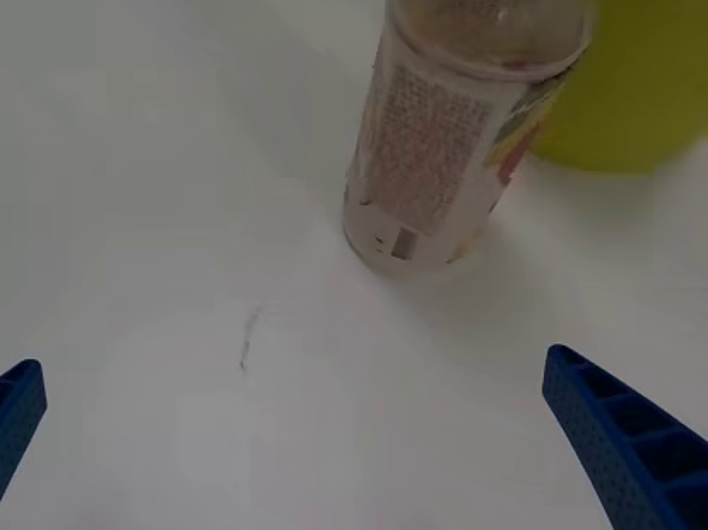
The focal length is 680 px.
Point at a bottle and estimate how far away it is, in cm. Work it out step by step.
Pixel: (481, 24)
Opposite edges: (387, 5), (584, 48)
Size in pixels = √((584 - 387)² + (48 - 5)²) = 202 px
Physical size ≈ 6.2 cm
Distance from the camera = focal length × physical size / size in pixels = 680 × 6.2 / 202 = 20.9 cm
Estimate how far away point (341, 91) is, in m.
0.386
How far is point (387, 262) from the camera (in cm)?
31.3
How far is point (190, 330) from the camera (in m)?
0.296
